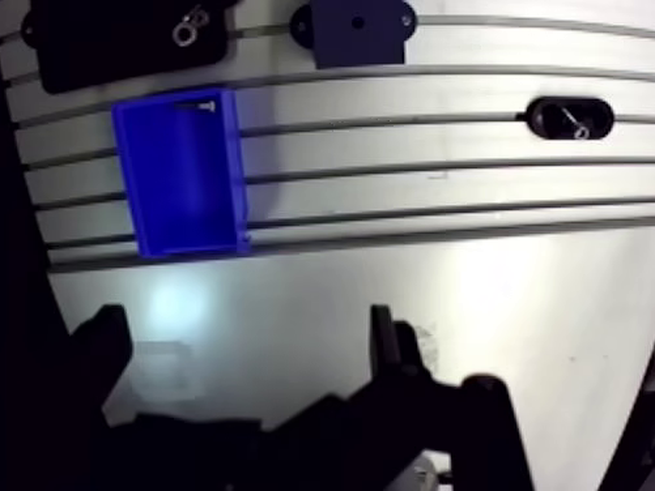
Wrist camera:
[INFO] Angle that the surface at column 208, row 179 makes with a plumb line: 86 deg
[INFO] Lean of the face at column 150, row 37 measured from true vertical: 88 deg
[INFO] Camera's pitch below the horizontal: 67 deg
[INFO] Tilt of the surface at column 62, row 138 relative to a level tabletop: 0 deg
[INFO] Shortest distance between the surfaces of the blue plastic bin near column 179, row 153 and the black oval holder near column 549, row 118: 28.3cm
